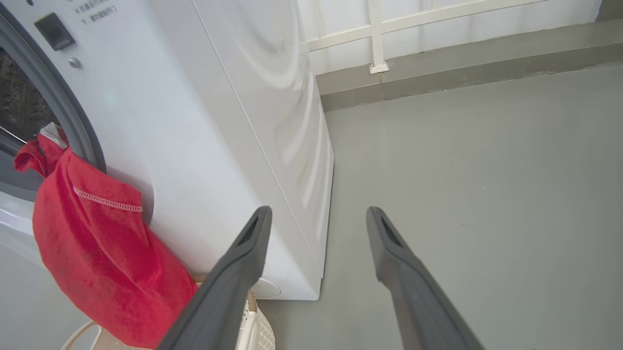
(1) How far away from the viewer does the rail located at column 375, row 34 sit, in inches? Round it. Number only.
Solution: 28
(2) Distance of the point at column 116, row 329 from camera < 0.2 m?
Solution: No
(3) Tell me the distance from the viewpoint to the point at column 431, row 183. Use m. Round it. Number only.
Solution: 0.49
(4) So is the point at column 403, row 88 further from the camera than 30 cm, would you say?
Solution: Yes
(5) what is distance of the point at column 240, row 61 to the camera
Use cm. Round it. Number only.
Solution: 21
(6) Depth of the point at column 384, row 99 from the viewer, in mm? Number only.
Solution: 749
